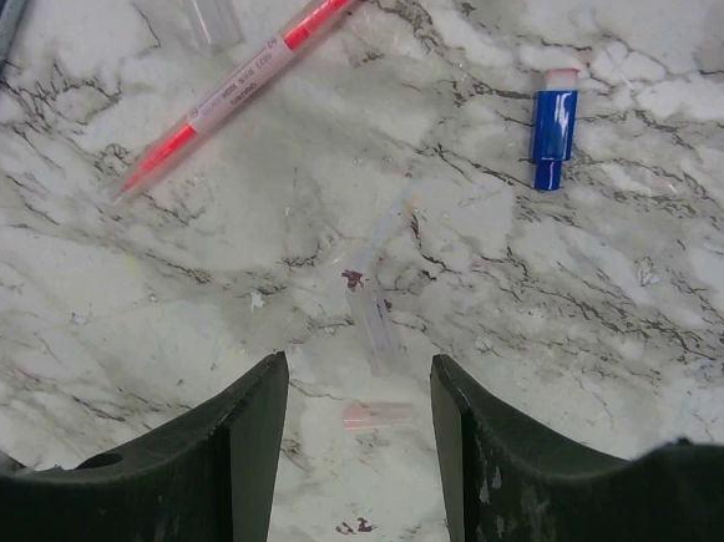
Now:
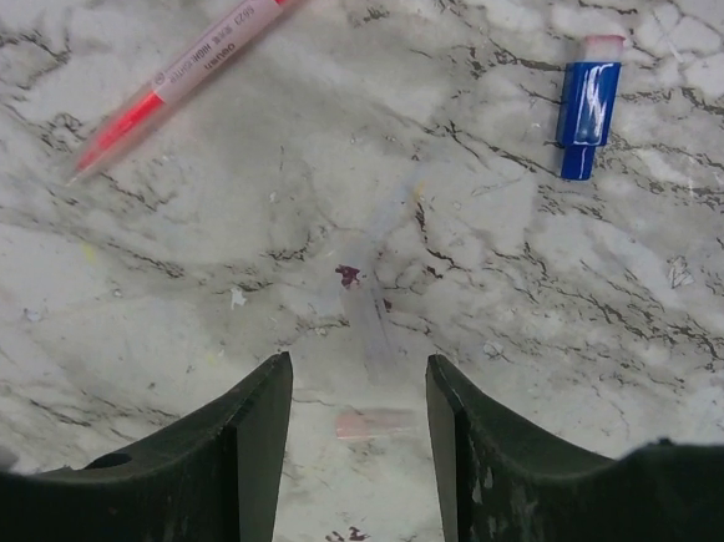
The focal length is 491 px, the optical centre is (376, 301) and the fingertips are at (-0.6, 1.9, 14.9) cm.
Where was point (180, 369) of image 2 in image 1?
[205, 367]
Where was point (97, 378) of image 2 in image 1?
[132, 376]
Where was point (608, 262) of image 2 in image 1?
[582, 263]
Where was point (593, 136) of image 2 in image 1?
[558, 152]
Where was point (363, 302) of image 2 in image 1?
[366, 303]
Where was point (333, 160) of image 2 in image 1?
[338, 178]
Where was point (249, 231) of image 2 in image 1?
[267, 241]
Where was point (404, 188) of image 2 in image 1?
[400, 201]
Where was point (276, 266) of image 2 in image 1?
[290, 271]
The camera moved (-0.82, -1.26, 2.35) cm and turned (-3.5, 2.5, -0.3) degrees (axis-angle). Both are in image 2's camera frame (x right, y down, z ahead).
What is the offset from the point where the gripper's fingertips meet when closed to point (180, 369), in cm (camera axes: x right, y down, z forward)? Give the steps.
Same point in image 1: (205, 367)
Lens distortion: small
Without the rotation = (205, 367) rotated by (3.5, -2.5, 0.3) degrees = (181, 337)
Parallax in y = 337 − 369 = -32 px
Pixels from centre = 337 − 301 = 36 px
Depth = (focal length × move down − pixels from centre × move ahead) ÷ parallax = (491 × (-1.26) − 36 × 2.35) ÷ (-32) = (-618.66 − 84.6) ÷ (-32) = -703.26 ÷ (-32) = 22.0 cm
Right of the camera = (x − centre x) × depth ÷ focal length = (180 − 376) × 22.0 ÷ 491 = -8.8 cm
Down from the camera = (y − centre y) × depth ÷ focal length = (369 − 301) × 22.0 ÷ 491 = 3.0 cm
From the fingertips = (right, down, depth) − fingertips = (-8.8, 3.0, 22.0) − (-0.6, 1.9, 14.9) = (-8.2, 1.1, 7.1) cm
Would the fingertips close on that exact spot? no
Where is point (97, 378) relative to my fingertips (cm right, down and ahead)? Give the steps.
Same point in image 1: (132, 376)
Lens distortion: small
Without the rotation = (132, 376) rotated by (3.5, -2.5, 0.3) degrees = (106, 346)
Parallax in y = 346 − 378 = -32 px
Pixels from centre = 346 − 301 = 45 px
Depth = (focal length × move down − pixels from centre × move ahead) ÷ parallax = (491 × (-1.26) − 45 × 2.35) ÷ (-32) = (-618.66 − 105.75) ÷ (-32) = -724.41 ÷ (-32) = 22.6 cm
Right of the camera ≈ -13.0 cm
Down from the camera ≈ 3.6 cm
From the fingertips = (right, down, depth) − fingertips = (-13.0, 3.6, 22.6) − (-0.6, 1.9, 14.9) = (-12.4, 1.7, 7.7) cm
Would the fingertips close on that exact spot? no
